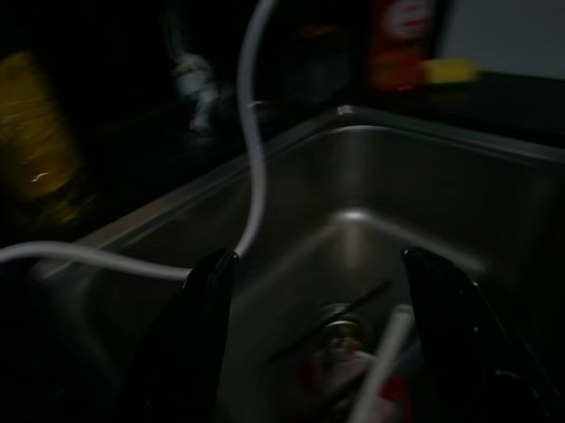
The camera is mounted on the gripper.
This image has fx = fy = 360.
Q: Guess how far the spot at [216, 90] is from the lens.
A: About 17.1 inches.
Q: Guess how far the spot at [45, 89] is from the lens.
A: About 13.4 inches.
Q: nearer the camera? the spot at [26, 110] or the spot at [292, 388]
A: The spot at [26, 110].
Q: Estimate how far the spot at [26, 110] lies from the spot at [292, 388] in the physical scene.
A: About 15.5 inches.
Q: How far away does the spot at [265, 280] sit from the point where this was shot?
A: About 21.8 inches.
